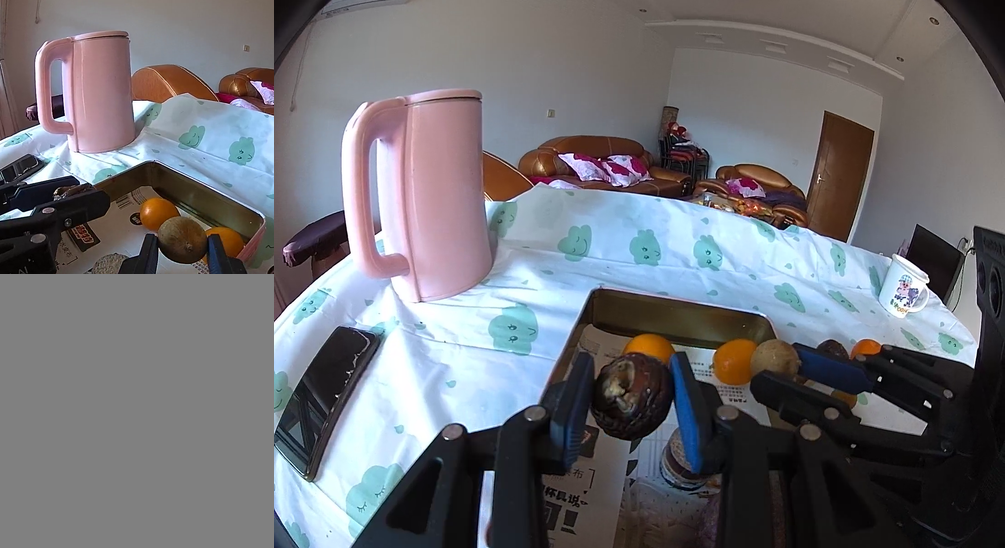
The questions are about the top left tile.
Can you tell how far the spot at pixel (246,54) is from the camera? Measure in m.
~2.53 metres
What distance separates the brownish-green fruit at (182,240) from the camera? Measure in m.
~0.10 metres
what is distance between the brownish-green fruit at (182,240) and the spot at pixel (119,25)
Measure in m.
~2.42 metres
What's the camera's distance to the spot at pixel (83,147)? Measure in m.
~0.39 metres
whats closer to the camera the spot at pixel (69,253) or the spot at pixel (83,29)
The spot at pixel (69,253)
